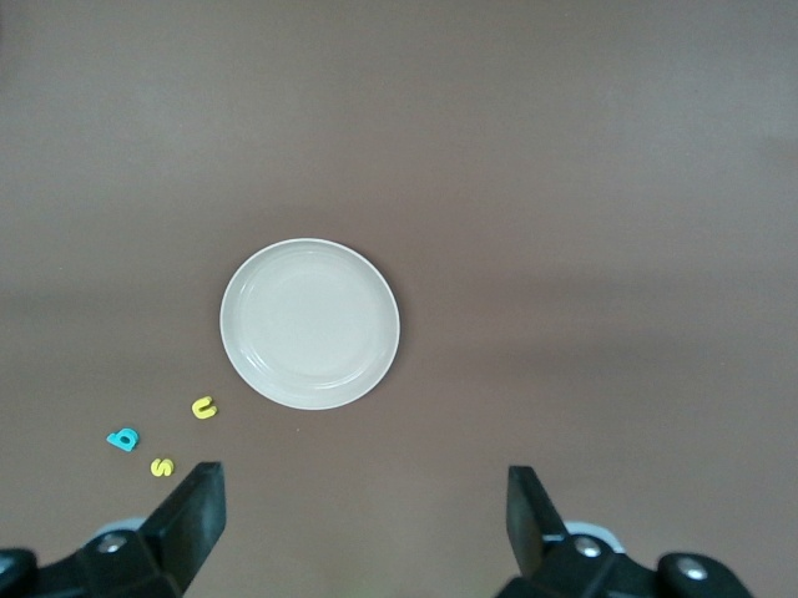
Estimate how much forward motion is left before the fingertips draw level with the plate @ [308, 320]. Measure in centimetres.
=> 39.1 cm
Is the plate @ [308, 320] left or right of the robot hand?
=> left
